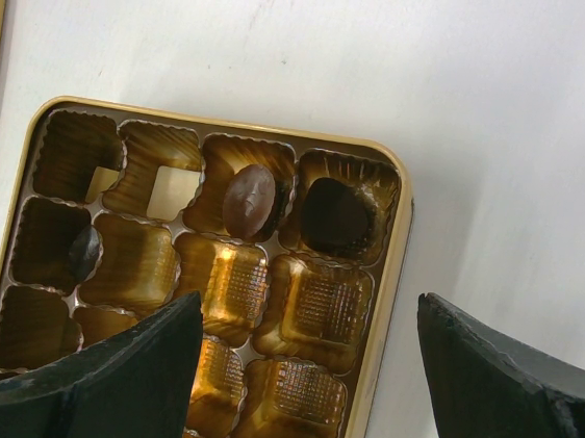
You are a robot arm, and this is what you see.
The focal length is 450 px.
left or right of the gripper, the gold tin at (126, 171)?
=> Left
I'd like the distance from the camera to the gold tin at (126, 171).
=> 21.0 cm
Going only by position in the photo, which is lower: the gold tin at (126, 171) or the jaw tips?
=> The jaw tips
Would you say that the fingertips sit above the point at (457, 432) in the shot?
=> Yes
